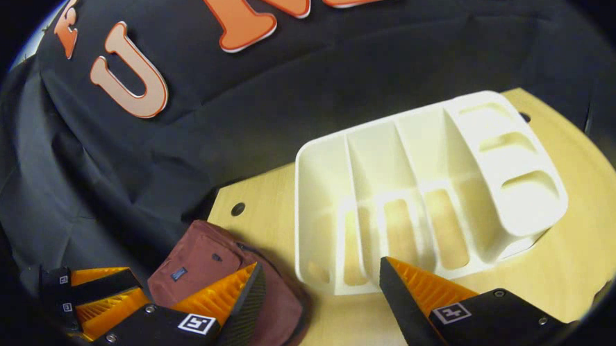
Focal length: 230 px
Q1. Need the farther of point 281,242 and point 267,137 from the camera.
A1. Point 267,137

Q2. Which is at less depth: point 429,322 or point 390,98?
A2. Point 429,322

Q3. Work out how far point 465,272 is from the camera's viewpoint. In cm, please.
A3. Roughly 24.4 centimeters

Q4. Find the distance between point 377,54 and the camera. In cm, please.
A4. Roughly 38.7 centimeters

